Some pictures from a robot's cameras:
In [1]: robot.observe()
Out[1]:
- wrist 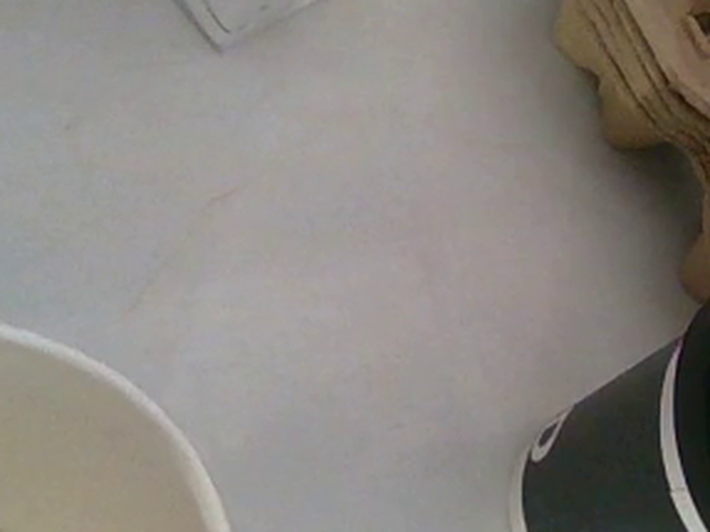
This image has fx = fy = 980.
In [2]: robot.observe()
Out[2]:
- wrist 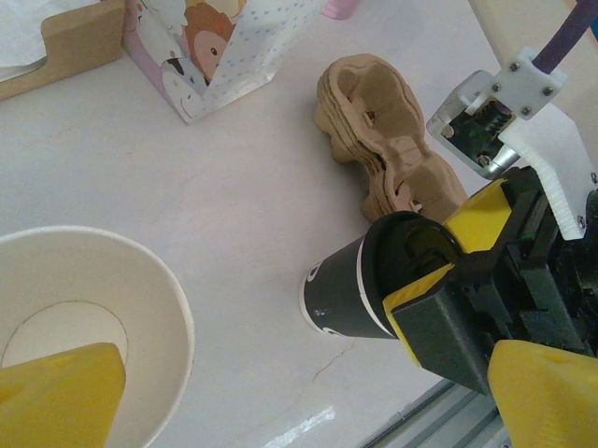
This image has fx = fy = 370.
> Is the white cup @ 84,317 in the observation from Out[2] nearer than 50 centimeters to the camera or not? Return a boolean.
true
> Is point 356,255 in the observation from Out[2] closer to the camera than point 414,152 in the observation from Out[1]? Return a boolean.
true
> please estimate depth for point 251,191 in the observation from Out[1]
31.4 centimeters
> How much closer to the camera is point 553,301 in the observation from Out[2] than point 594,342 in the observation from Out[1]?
20.3 centimeters
